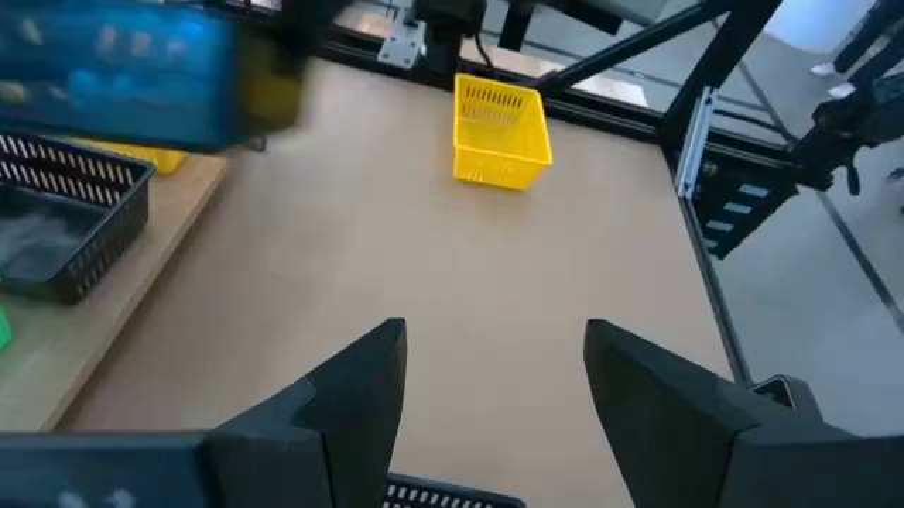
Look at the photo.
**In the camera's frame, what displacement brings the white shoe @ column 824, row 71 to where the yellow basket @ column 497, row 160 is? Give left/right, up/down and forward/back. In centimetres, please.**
209.7 centimetres to the left, 98.0 centimetres down, 210.3 centimetres back

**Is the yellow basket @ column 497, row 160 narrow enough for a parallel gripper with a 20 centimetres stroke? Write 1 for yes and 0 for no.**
1

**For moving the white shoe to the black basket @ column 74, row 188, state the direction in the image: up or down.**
Down

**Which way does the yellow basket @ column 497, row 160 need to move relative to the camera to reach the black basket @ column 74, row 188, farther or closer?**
Closer

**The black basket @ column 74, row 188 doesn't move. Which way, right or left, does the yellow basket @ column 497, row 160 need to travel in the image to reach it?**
Left

